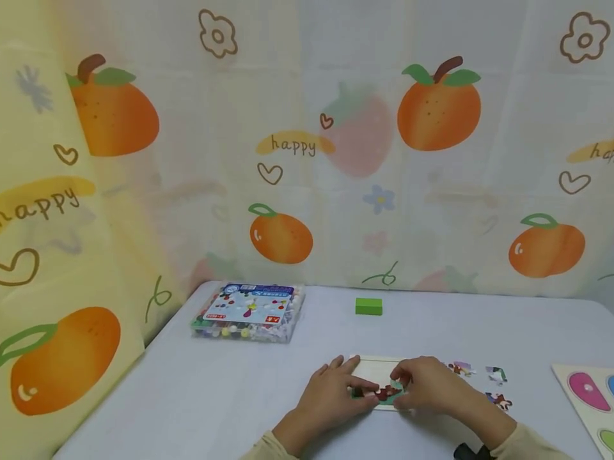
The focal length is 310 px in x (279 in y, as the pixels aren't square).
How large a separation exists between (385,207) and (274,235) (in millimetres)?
273

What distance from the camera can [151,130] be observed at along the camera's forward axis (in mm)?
603

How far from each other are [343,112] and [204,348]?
0.576m

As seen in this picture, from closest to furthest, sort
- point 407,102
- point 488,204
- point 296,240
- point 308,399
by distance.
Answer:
1. point 308,399
2. point 407,102
3. point 488,204
4. point 296,240

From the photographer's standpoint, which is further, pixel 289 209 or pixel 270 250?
pixel 270 250

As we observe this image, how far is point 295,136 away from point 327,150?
0.067 m

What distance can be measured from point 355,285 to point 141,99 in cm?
60.4

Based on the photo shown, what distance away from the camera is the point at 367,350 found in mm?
621

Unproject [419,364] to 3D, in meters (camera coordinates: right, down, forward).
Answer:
(0.175, 0.234, 0.463)

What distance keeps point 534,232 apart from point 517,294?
200 mm

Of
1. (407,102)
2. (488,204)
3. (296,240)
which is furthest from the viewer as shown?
(296,240)

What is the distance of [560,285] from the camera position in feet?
2.202

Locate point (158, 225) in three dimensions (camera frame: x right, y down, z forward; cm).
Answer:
(-30.8, -1.0, 69.6)

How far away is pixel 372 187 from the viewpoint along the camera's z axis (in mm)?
625

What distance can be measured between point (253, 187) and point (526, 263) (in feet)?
2.156

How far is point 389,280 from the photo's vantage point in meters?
0.749

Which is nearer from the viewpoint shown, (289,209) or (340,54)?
(340,54)

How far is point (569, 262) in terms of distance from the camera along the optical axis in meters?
0.639

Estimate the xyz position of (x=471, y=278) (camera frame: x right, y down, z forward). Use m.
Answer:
(0.403, 0.134, 0.715)

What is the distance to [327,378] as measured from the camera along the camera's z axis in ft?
1.663

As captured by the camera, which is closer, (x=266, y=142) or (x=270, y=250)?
(x=266, y=142)

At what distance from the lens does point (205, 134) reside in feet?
2.109

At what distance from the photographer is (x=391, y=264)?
0.722 meters
